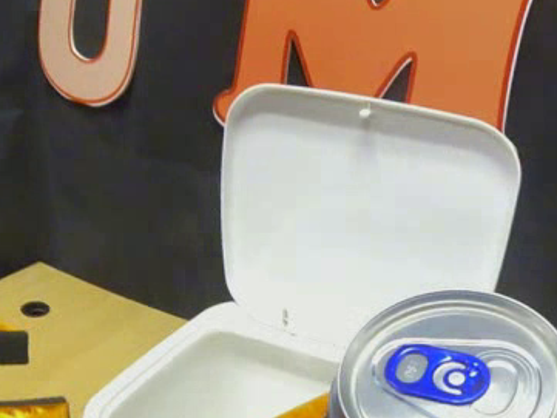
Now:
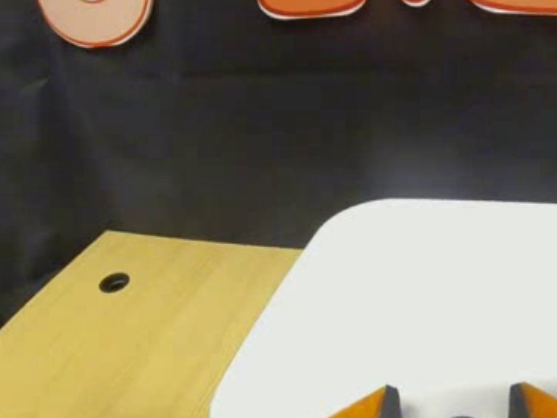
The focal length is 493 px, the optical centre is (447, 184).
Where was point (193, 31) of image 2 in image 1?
[156, 116]
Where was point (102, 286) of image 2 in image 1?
[24, 308]
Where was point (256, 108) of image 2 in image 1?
[191, 196]
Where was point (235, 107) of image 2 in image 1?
[174, 190]
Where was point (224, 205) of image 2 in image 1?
[145, 271]
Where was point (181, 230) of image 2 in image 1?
[104, 282]
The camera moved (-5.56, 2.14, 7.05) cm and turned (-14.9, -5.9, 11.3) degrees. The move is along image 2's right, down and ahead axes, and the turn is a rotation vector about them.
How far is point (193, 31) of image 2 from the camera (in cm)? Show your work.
Match in image 1: (156, 116)
Lens distortion: too large to triangulate
Estimated depth ≈ 45.8 cm
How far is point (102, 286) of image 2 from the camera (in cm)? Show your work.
Match in image 1: (24, 308)
Lens distortion: too large to triangulate
Estimated depth ≈ 63.8 cm
